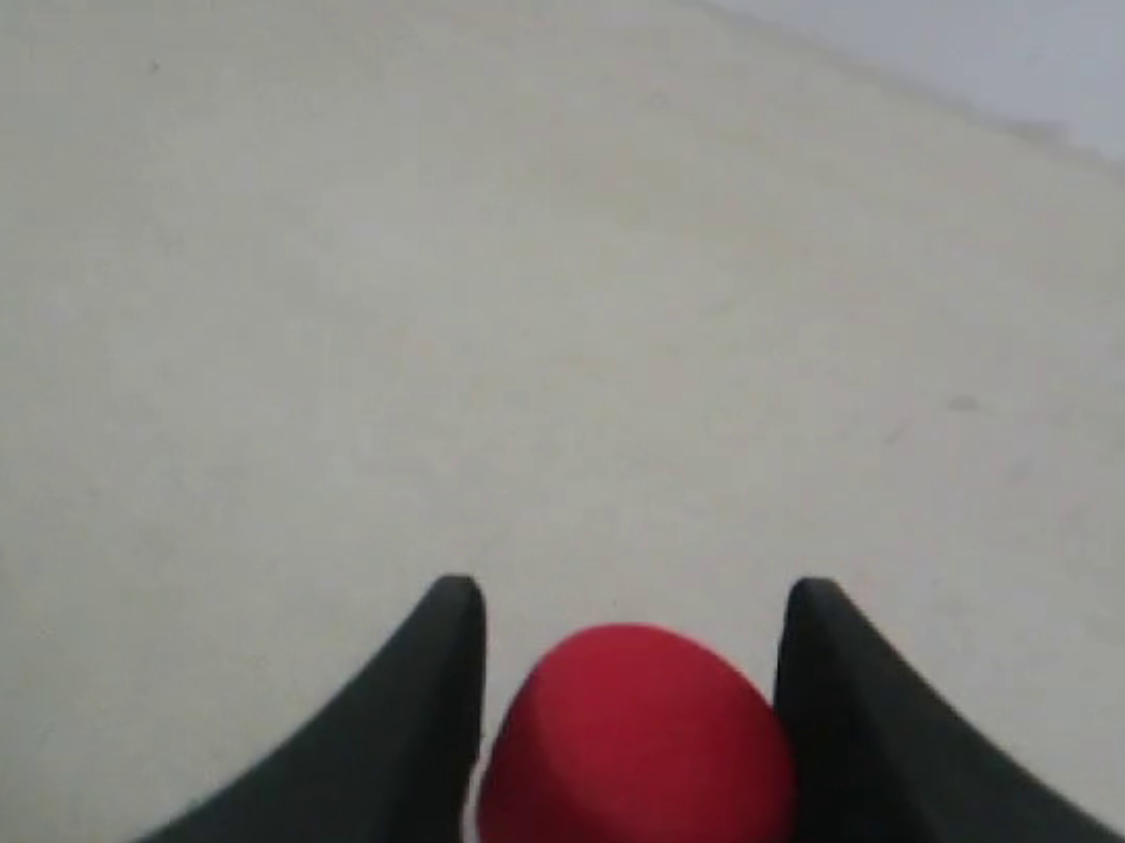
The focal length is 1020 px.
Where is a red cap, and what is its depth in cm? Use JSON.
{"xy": [633, 765], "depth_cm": 9.8}
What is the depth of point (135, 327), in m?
0.370
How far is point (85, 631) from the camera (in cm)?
32.3
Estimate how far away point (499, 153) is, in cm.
39.9
